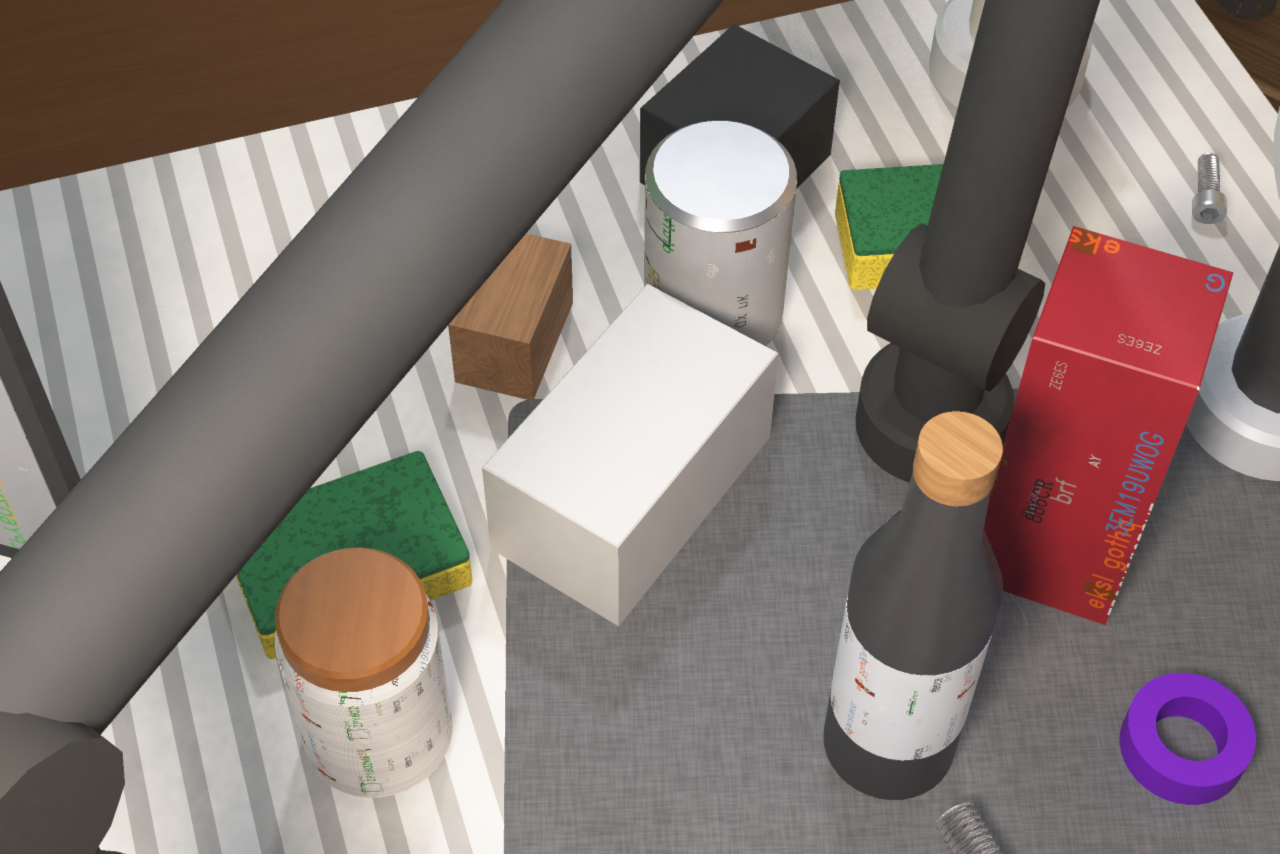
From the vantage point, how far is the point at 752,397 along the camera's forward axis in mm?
917

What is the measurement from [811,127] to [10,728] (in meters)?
0.688

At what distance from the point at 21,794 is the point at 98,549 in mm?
59

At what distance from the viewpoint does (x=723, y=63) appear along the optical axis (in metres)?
1.050

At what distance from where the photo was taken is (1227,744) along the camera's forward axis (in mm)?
854

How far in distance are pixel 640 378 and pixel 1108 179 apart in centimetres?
33.7

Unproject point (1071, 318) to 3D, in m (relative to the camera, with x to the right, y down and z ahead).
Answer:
(0.175, -0.044, 0.781)

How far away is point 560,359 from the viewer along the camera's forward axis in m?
1.004

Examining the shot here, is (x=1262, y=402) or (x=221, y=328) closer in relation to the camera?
(x=221, y=328)

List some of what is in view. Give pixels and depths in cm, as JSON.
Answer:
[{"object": "bottle", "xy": [918, 619], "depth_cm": 74.0}, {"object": "bolt", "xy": [1209, 192], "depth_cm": 105.2}]

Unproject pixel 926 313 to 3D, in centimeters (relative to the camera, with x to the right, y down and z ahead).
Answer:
(13.1, -5.2, 87.7)

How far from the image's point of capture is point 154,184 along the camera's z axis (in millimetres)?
1076

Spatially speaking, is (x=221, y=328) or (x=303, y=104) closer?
(x=221, y=328)

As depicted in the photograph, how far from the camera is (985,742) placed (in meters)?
0.875

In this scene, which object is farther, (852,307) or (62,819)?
(852,307)

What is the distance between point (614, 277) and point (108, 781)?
0.603 metres

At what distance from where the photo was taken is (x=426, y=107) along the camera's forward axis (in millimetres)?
491

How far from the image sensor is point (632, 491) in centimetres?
87.0
